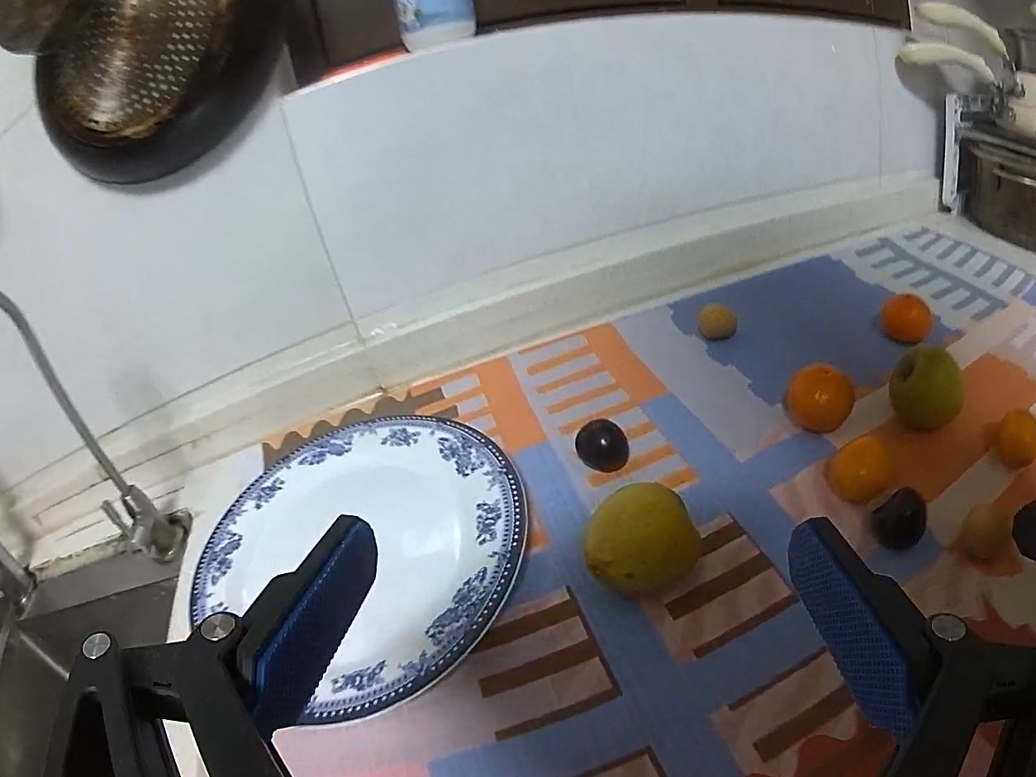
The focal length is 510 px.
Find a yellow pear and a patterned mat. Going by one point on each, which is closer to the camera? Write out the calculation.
Yellow pear: pixel (642, 549), depth: about 19.3 cm
Patterned mat: pixel (589, 765), depth: about 15.1 cm
Depths: 15.1 < 19.3
Closer to the camera: patterned mat
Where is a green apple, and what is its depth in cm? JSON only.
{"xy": [924, 387], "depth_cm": 23.7}
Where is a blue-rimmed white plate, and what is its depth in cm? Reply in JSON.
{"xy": [424, 468], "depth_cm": 30.1}
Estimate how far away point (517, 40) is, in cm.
31.5
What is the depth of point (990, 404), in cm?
25.8
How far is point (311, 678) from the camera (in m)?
0.071
